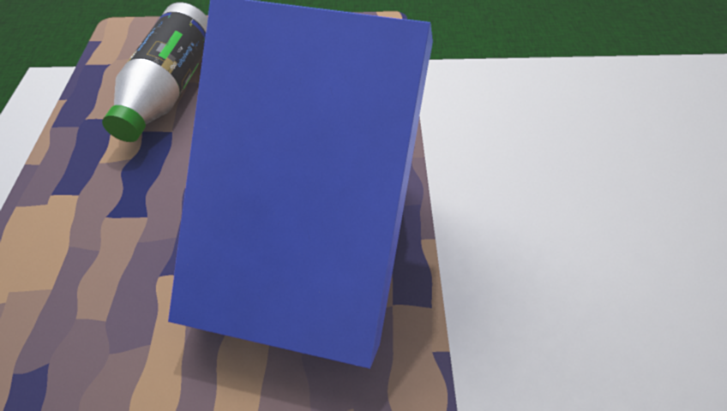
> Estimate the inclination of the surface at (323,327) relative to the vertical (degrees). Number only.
48
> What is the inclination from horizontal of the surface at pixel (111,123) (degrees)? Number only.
90
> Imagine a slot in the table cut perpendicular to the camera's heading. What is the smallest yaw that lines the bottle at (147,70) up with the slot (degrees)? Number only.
80
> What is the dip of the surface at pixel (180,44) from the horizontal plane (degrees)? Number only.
47
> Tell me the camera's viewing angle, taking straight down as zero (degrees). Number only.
37
